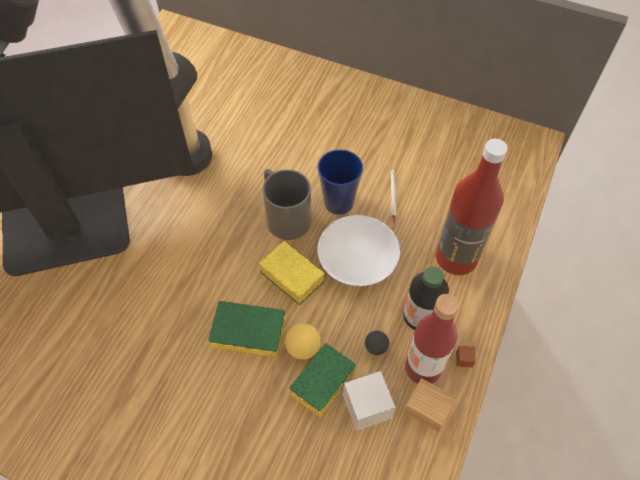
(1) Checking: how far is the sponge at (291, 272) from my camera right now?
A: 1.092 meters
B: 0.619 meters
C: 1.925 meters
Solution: A
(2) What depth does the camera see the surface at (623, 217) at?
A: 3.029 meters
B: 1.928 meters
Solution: B
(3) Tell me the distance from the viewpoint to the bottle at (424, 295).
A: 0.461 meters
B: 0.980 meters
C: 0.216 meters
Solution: B
